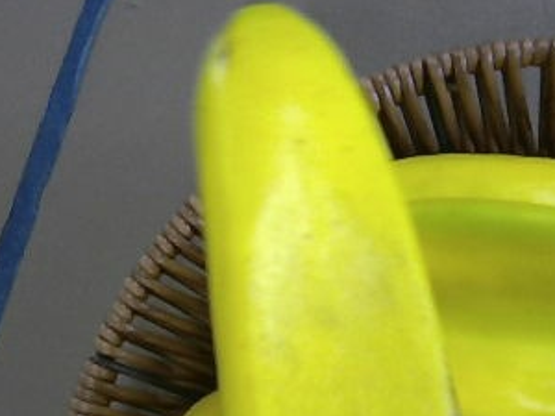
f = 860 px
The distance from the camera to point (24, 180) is 10.8in.
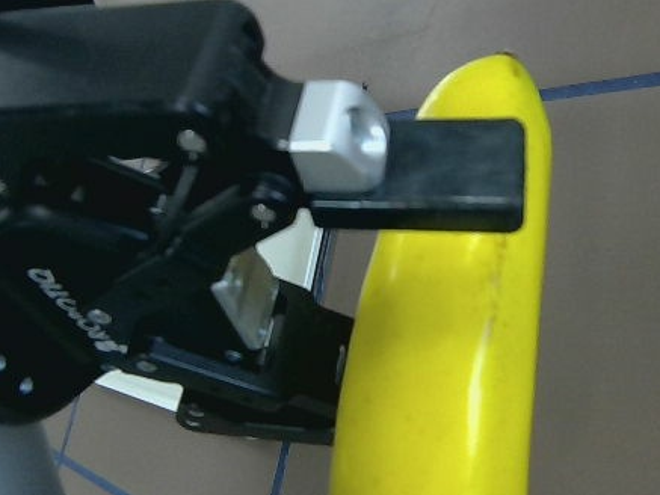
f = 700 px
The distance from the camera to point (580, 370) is 16.8in.
